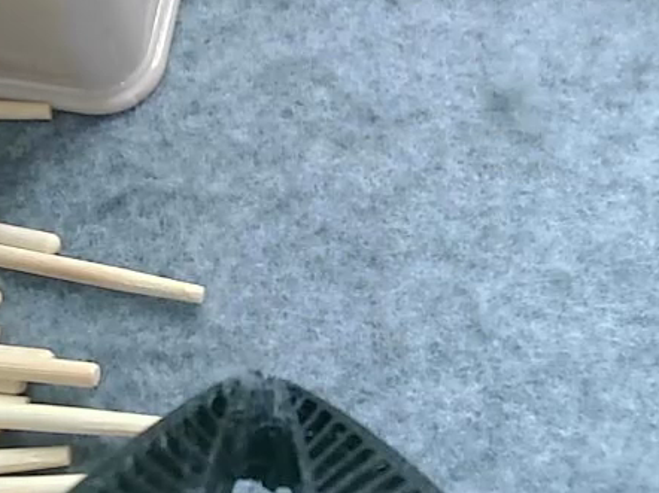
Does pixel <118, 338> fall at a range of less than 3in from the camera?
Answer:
No
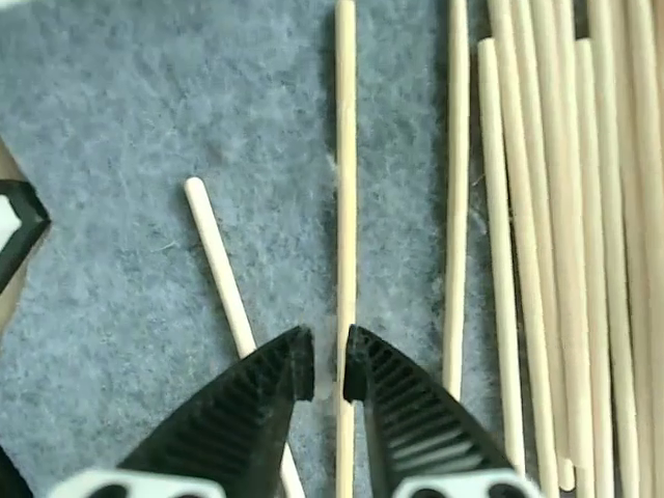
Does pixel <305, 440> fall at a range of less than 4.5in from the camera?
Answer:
No
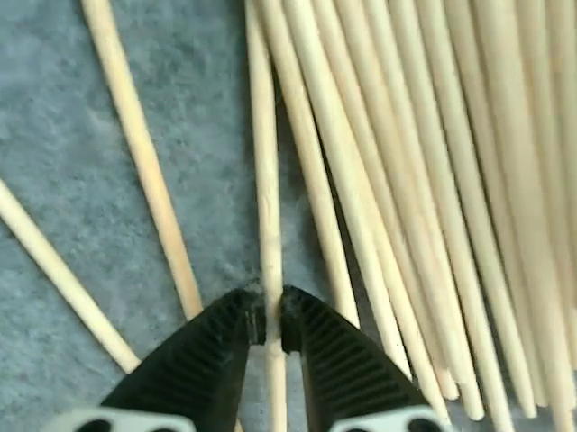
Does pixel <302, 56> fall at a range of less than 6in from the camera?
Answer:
Yes
